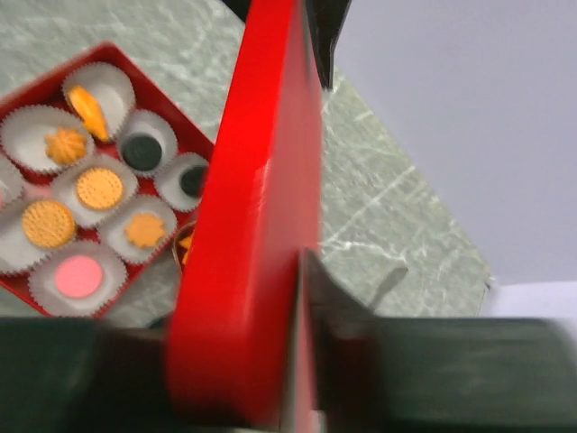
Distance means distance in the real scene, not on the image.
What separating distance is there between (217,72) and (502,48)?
1.413 feet

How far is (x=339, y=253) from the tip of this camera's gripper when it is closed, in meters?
0.449

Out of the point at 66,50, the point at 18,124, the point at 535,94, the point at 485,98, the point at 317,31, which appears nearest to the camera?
the point at 317,31

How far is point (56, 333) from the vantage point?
3.6 cm

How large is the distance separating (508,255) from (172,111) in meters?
0.763

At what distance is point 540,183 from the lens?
64.2cm

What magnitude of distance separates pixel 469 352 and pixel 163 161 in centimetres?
45.1

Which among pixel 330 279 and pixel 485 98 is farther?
pixel 485 98

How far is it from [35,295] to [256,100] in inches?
14.41

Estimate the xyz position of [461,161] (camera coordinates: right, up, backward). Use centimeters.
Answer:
(32.8, 10.4, -69.8)

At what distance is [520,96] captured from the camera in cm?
56.2

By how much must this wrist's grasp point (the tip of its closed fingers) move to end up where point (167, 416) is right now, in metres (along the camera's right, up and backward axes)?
(-0.017, -0.017, 0.087)

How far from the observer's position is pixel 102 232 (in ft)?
1.258

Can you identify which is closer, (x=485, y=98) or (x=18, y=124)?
(x=18, y=124)

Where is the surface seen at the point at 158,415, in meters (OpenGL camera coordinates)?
(-0.024, -0.035, -0.061)

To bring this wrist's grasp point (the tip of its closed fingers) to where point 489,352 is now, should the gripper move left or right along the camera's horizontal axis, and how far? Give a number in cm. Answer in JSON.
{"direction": "right", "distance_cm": 2.3}

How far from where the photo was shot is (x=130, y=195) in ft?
1.329

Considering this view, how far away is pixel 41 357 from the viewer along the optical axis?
34 mm

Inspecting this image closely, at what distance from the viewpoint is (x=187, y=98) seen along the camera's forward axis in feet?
1.619

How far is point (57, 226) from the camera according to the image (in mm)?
351

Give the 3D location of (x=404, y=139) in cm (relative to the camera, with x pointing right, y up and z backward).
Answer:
(22.5, 15.5, -73.0)

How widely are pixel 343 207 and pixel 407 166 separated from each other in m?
0.220

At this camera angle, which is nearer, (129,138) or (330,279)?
(330,279)

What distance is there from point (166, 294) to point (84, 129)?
0.209 metres

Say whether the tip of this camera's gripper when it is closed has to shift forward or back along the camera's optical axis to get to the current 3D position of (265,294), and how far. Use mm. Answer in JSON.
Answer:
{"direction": "back", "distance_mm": 82}

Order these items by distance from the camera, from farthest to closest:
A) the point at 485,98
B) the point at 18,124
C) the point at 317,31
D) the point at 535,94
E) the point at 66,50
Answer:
the point at 485,98, the point at 535,94, the point at 66,50, the point at 18,124, the point at 317,31

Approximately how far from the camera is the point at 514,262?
0.801 m
